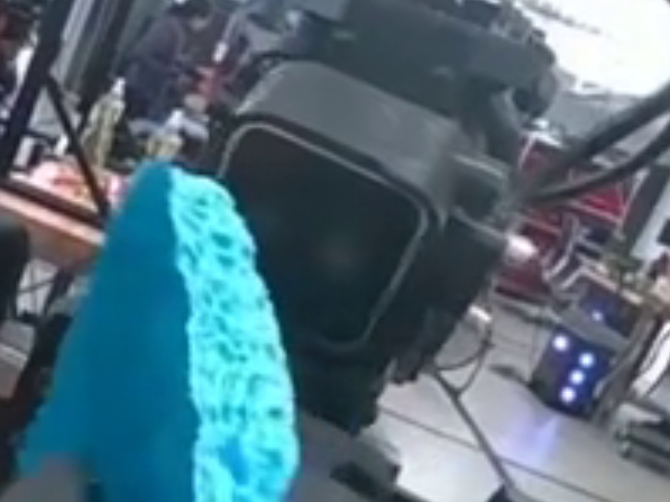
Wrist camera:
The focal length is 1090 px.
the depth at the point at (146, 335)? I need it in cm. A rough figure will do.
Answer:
around 11 cm
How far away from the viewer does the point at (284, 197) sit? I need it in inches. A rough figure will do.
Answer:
around 9 in
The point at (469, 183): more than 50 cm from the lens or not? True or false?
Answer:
false
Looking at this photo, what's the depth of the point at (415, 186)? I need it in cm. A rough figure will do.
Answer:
around 23 cm
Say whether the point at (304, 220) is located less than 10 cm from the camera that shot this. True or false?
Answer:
false
